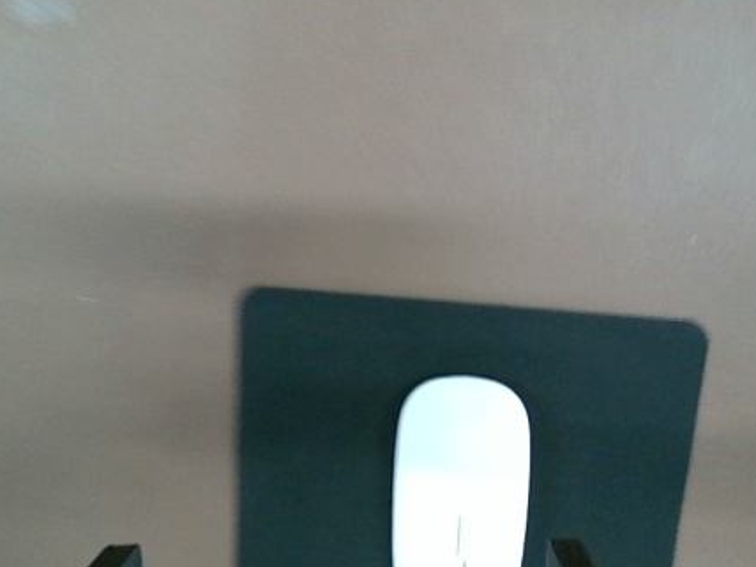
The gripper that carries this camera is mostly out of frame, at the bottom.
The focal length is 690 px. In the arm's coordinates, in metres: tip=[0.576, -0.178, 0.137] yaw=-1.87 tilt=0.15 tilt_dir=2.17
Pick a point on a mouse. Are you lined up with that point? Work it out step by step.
Mouse: at (461, 518)
Going straight down, the gripper lands at: (399, 370)
Error right in the picture ≈ 0.028 m
Error up in the picture ≈ -0.067 m
Picture right, in the arm's axes = (cos(yaw), sin(yaw)) = (cos(-1.87), sin(-1.87)) = (-0.295, -0.956)
Picture up, in the arm's axes = (-sin(yaw), cos(yaw)) = (0.956, -0.295)
Move = error right × picture right + error up × picture up = 0.028 × (-0.295, -0.956) + (-0.067) × (0.956, -0.295) = (-0.072, -0.007) m
Target = tip + move = (0.576, -0.178) + (-0.072, -0.007) = (0.504, -0.185) m
Length of the move = √((-0.072)² + (-0.007)²) = 0.072 m
Lined up (within 0.02 m)? 0.072 ≥ 0.02, so no
